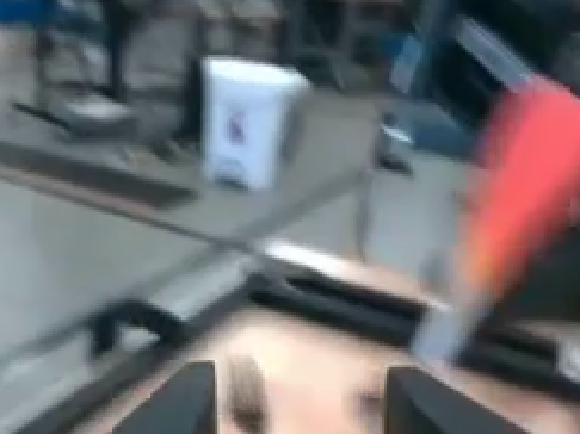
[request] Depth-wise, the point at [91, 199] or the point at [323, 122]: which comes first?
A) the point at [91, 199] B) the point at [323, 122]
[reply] A)
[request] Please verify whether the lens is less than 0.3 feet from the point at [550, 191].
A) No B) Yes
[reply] A)
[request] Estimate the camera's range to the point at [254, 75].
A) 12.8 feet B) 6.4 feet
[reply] A)
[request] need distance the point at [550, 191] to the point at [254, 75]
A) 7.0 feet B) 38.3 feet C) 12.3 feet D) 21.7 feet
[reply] C)
